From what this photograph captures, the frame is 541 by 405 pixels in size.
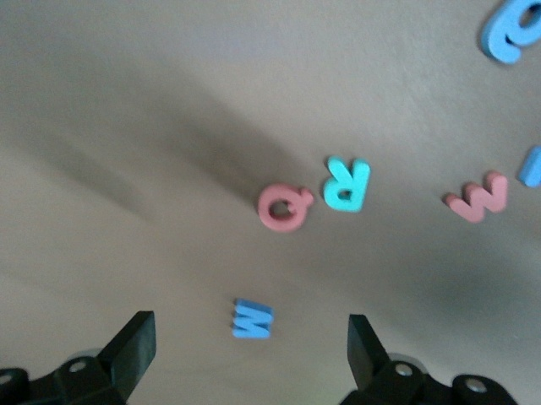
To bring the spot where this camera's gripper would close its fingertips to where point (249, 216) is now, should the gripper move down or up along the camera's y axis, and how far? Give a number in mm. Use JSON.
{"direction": "up", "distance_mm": 55}

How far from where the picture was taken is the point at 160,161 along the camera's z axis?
21.5cm

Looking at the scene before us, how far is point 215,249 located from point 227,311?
0.216 feet

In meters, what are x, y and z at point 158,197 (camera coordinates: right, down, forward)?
(-0.080, -0.006, 0.228)

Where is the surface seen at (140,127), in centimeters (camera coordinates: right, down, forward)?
(-8.3, -4.9, 20.4)

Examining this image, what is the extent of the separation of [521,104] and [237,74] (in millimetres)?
165

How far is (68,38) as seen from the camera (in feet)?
0.596

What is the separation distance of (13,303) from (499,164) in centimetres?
39.8

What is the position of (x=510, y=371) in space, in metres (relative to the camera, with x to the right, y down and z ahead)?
(0.219, 0.153, 0.299)

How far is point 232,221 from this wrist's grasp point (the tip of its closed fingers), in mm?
89

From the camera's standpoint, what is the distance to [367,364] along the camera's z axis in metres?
0.119

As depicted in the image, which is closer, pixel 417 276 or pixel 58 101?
pixel 58 101

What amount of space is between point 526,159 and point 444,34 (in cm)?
9.7

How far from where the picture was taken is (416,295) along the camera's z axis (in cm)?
26.1

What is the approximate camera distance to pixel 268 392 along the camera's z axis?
33.3 centimetres

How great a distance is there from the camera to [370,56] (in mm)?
179

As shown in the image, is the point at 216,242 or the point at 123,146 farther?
the point at 216,242

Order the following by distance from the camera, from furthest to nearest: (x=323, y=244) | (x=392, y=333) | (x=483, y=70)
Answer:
(x=392, y=333)
(x=323, y=244)
(x=483, y=70)

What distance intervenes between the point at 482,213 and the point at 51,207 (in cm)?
30.0

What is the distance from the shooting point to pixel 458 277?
25.0cm

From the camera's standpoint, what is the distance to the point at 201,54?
182mm

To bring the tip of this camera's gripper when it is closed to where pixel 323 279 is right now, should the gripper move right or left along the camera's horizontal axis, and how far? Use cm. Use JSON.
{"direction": "right", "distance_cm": 5.0}

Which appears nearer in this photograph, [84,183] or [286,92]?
[286,92]

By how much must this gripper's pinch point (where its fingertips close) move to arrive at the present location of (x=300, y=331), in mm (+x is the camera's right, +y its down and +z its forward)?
(34, 48, 122)

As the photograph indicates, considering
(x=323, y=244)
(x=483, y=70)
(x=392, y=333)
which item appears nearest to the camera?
(x=483, y=70)

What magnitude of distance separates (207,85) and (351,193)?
0.111 m

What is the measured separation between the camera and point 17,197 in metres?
0.234
